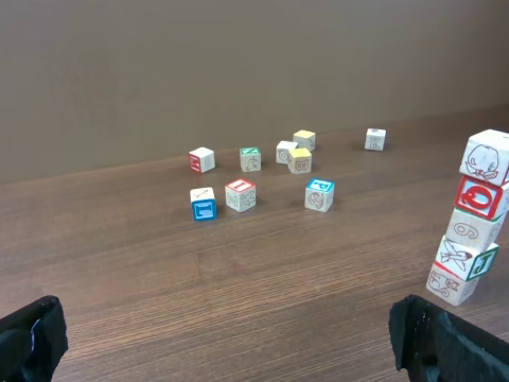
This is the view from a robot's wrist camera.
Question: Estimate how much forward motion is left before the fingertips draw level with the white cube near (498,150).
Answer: 16 cm

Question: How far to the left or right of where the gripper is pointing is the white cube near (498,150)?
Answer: 19 cm right

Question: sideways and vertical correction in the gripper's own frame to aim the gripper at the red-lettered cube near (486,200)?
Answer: 19 cm right / 5 cm down

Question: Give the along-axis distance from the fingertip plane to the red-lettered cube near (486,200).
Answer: 16 cm

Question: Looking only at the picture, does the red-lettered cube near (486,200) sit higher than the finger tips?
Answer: yes

